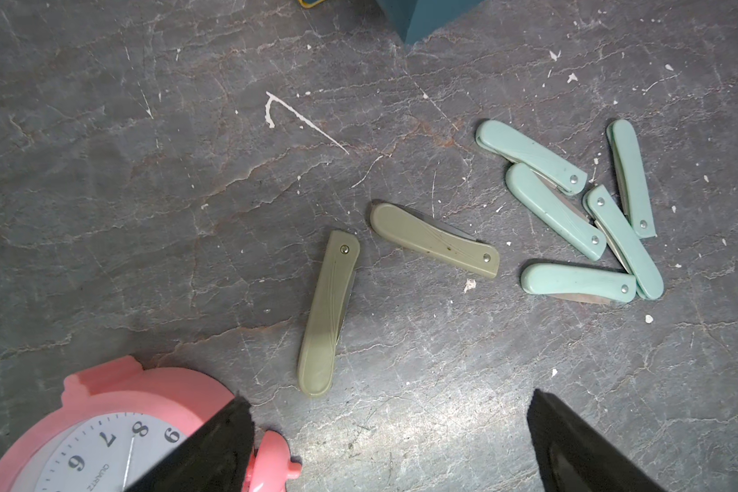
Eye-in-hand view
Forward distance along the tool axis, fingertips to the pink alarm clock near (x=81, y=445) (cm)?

2.8

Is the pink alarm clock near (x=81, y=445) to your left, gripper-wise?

yes

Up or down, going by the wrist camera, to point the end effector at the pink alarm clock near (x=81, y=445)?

down

